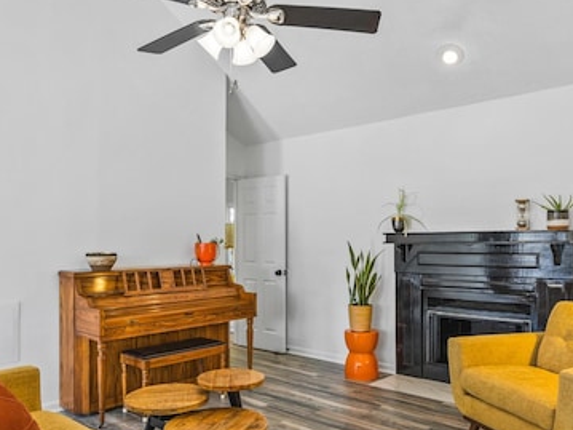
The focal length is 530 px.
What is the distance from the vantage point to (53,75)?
3989mm

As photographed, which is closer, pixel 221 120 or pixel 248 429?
pixel 248 429

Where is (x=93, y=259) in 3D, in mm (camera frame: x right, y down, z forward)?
(-1414, 335, 3940)

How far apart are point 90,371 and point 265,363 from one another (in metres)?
1.93

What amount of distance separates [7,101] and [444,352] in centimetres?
392

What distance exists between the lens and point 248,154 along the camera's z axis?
635 centimetres

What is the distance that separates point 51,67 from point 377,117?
2761 millimetres

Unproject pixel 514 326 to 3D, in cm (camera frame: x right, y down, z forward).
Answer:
(182, 89, 412)

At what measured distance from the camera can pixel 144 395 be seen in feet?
9.28

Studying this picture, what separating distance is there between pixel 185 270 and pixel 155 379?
91cm

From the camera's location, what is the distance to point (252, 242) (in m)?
6.19

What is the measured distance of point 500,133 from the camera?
14.2ft

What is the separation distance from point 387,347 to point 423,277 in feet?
2.62

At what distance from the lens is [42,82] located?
12.9ft

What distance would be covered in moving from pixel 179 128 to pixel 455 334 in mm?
3006

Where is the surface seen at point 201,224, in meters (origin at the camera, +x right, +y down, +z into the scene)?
(-0.76, 0.10, 4.84)

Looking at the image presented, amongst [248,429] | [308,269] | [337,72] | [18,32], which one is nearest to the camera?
[248,429]

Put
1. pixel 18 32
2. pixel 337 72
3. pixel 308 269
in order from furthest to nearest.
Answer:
pixel 308 269
pixel 337 72
pixel 18 32

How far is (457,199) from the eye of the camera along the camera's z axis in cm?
454

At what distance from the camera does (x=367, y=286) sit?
4.93 metres

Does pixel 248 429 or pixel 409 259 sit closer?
pixel 248 429

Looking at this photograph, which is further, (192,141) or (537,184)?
(192,141)

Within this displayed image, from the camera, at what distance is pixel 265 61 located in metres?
2.94
